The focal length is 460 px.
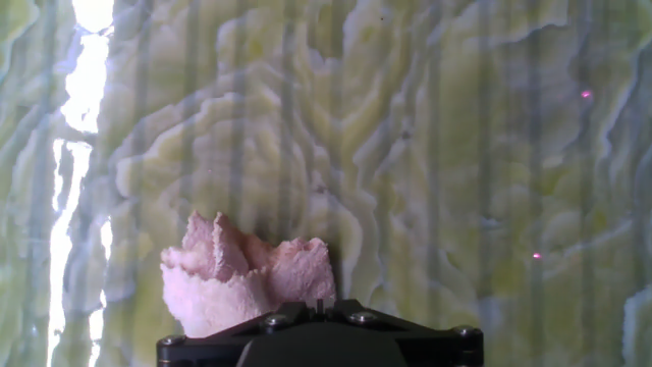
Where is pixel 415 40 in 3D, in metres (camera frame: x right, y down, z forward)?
(0.070, -0.113, 0.376)

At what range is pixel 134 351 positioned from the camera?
0.36 metres

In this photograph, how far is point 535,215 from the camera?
364mm

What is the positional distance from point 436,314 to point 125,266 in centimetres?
24.7

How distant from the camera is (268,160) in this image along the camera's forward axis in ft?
1.22

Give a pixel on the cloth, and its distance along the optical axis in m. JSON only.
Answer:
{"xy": [245, 280], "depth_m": 0.291}

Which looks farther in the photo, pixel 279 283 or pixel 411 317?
pixel 411 317

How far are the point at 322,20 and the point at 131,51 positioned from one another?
15.8 centimetres

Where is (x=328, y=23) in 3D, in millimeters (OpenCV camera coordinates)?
(-1, -127, 378)

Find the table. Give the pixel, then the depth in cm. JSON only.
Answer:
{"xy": [459, 153], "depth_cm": 36.9}

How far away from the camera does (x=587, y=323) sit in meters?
0.36

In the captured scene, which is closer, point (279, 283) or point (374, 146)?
point (279, 283)

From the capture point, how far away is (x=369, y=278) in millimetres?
361

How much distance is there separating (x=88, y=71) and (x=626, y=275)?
0.46m

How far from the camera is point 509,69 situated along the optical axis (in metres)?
0.37

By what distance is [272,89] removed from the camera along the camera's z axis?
0.38 metres

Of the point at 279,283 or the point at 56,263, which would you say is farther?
the point at 56,263

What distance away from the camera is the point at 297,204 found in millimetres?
367

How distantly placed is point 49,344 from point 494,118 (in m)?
0.39
